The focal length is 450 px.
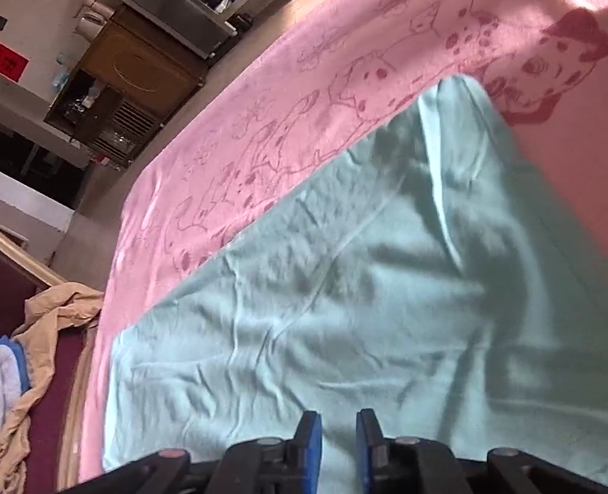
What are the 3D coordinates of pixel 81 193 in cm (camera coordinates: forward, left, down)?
(372.6, 201.6, -53.8)

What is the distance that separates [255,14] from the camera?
2.267 meters

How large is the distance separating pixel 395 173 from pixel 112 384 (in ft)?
1.041

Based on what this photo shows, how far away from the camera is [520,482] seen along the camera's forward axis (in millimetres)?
64

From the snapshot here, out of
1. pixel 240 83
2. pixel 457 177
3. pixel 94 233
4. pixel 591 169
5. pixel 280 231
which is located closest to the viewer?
pixel 591 169

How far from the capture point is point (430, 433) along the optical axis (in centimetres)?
16.5

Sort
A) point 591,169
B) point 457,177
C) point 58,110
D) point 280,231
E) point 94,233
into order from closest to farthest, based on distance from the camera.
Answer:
point 591,169 → point 457,177 → point 280,231 → point 58,110 → point 94,233

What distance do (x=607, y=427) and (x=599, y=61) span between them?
19.3 centimetres

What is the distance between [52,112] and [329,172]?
2.660m

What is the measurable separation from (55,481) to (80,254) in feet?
8.699

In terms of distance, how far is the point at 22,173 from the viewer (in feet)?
12.269

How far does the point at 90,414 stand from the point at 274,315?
31.7 centimetres

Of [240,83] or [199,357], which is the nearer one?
[199,357]

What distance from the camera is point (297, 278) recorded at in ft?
0.899

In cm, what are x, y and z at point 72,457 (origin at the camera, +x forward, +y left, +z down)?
(42.8, 27.5, 23.0)

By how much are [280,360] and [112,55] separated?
2339 mm

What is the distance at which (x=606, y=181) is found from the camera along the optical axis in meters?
0.165

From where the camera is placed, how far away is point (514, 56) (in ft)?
0.792

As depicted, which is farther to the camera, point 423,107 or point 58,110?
point 58,110

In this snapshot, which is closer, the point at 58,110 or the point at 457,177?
the point at 457,177

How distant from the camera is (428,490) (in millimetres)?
66

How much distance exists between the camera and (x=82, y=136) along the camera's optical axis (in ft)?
8.102

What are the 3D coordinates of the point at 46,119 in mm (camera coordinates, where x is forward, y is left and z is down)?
(2332, 1560, -821)
